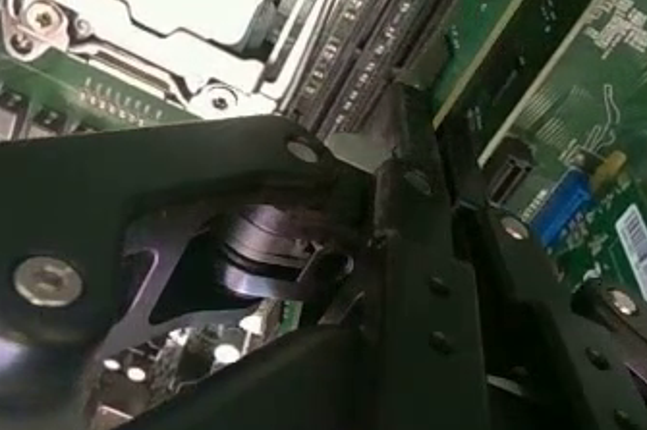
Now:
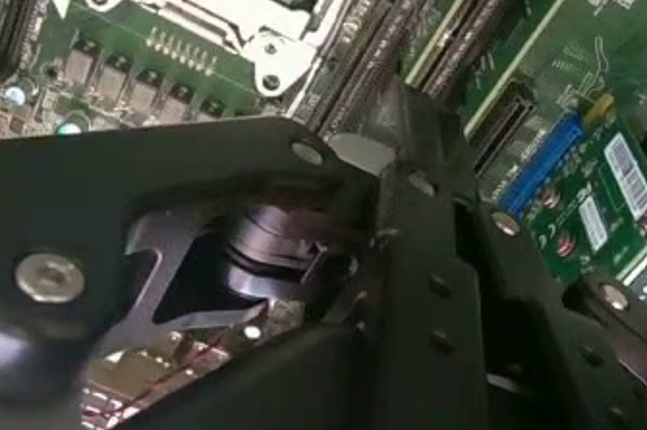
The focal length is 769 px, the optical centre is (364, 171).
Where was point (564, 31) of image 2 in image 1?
[567, 80]
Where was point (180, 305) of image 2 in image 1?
on the gripper
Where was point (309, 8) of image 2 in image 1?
[265, 56]
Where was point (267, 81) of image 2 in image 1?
hidden
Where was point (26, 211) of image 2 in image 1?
on the gripper
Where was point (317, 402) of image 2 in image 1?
on the gripper
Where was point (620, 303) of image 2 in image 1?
on the gripper
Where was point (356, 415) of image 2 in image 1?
on the gripper
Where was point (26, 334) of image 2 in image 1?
on the gripper
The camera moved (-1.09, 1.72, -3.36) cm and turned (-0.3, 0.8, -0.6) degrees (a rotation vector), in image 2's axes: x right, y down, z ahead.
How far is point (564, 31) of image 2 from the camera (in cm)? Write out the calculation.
Match in image 1: (567, 80)
Lens distortion: small
Corrected for the turn = (567, 80) rotated by (0.3, -0.8, 0.6) degrees = (557, 78)
Shift in y = 78 - 31 = 47 px
Pixels from centre = 78 - 171 = -93 px
Depth = (focal length · move down - pixels from centre · move ahead) / shift = (769 · 1.72 - (-93) · (-3.36)) / 47 = (1322.68 - 312.48) / 47 = 1010.2 / 47 = 21.5 cm
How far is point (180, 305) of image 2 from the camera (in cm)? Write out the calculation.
Match in image 1: it moves with the camera, so can't triangulate
Depth ≈ 10.4 cm
